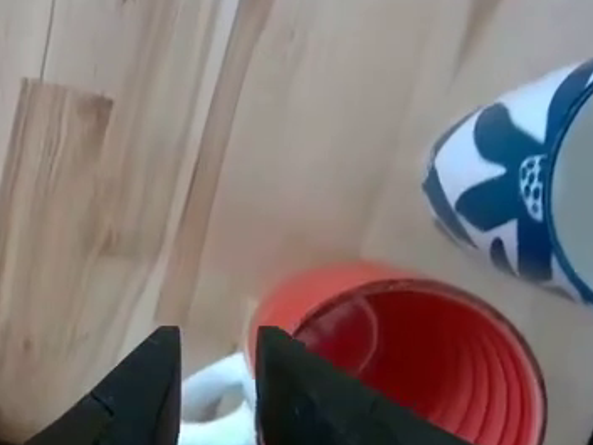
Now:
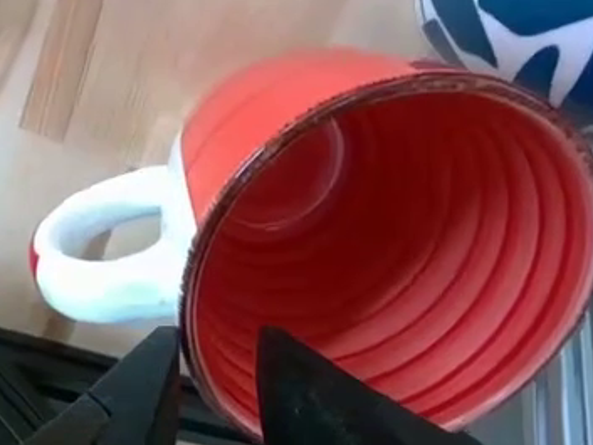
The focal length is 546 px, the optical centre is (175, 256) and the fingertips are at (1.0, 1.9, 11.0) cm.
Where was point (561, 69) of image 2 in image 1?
[508, 251]
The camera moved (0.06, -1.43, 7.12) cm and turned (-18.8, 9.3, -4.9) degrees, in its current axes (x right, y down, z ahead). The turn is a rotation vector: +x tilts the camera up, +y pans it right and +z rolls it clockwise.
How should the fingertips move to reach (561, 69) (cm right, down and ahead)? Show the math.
In image 1: (508, 251)
Lens distortion: small
With the camera's turn undone = (508, 251) rotated by (18.8, -9.3, 4.9) degrees = (415, 97)
Disparity in x = 415 - 561 = -146 px
Pixels from centre = 415 - 175 = 240 px
Depth = (focal length × move right - pixels from centre × move ahead) / disparity = (546 × 0.06 - 240 × 7.12) / (-146) = (32.76 - 1708.8) / (-146) = -1676.04 / (-146) = 11.5 cm
Right of the camera ≈ 8.3 cm
Down from the camera ≈ -4.0 cm
Offset = (right, down, depth) - fingertips = (8.3, -4.0, 11.5) - (1.0, 1.9, 11.0) = (7.3, -5.9, 0.5) cm
Would the fingertips close on that exact spot? no
